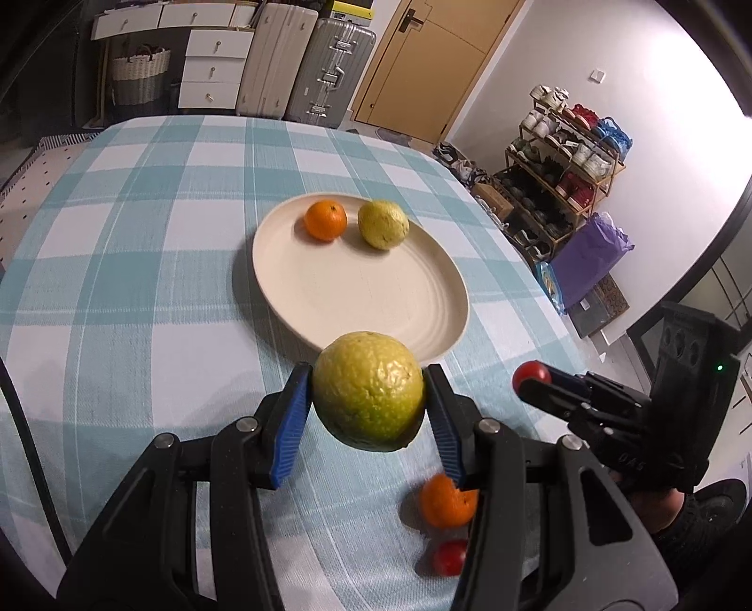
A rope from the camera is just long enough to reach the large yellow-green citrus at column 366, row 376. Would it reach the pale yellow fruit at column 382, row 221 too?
No.
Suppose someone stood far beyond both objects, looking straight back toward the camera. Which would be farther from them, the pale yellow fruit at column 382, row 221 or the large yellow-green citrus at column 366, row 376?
The large yellow-green citrus.
